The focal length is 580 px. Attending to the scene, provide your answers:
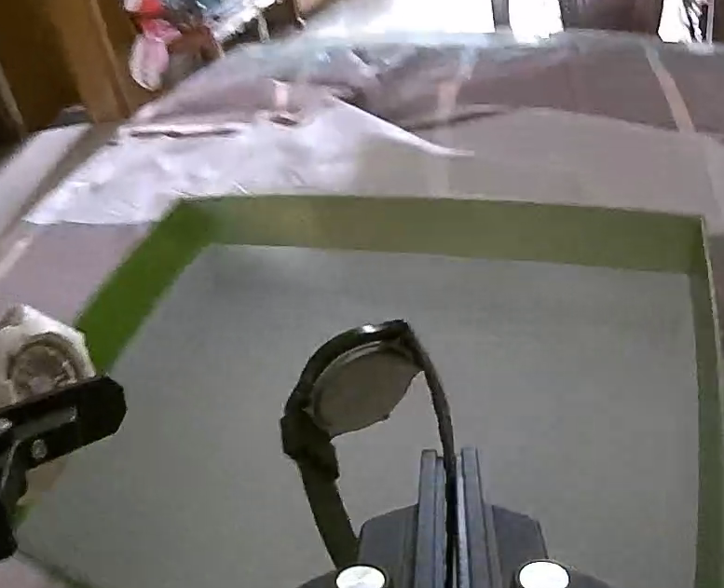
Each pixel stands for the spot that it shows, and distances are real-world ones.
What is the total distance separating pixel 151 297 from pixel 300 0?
3828 millimetres

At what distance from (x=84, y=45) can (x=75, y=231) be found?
3060 mm

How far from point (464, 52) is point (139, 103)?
3020mm

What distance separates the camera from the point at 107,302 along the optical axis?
274mm

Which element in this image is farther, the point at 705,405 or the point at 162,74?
the point at 162,74

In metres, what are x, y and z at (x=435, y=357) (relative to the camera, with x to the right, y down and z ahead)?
(0.036, 0.031, 0.279)

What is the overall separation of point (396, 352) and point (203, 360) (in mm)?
204

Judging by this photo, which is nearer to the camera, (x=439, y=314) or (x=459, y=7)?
(x=439, y=314)

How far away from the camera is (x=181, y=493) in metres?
0.26

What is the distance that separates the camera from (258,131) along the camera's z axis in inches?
20.92

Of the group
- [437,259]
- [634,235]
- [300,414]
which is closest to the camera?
[300,414]

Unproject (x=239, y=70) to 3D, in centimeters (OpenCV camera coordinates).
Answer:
(-16.7, -28.9, 69.8)

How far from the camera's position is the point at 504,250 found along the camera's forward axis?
0.861 feet

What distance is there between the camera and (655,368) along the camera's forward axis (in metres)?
0.24

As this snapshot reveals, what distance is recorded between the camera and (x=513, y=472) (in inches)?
8.85

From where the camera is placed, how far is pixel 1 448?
0.372 feet

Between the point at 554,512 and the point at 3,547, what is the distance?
0.632 feet

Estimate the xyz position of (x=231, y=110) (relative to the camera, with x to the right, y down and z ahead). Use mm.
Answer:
(-146, -199, 595)

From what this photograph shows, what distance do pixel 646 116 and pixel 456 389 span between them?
12.44 inches

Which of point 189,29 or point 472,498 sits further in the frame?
point 189,29

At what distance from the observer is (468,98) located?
1.610 ft

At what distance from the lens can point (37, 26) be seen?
2919 millimetres

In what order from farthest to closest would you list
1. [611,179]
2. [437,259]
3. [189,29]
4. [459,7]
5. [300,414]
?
[459,7] → [189,29] → [611,179] → [437,259] → [300,414]
